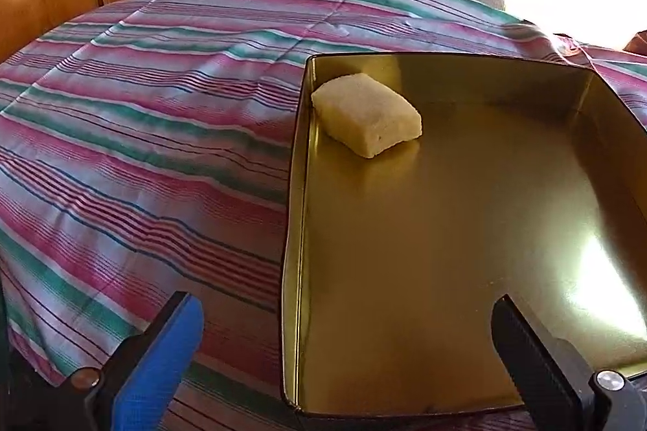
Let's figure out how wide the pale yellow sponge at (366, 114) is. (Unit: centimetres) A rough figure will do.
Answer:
Maybe 8 centimetres.
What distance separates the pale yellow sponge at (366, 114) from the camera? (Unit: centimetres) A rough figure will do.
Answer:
Looks like 29 centimetres.
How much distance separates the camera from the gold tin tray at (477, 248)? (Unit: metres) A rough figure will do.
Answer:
Somewhere near 0.25 metres.
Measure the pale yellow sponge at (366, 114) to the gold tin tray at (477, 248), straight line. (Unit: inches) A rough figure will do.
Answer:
I'd say 5 inches.
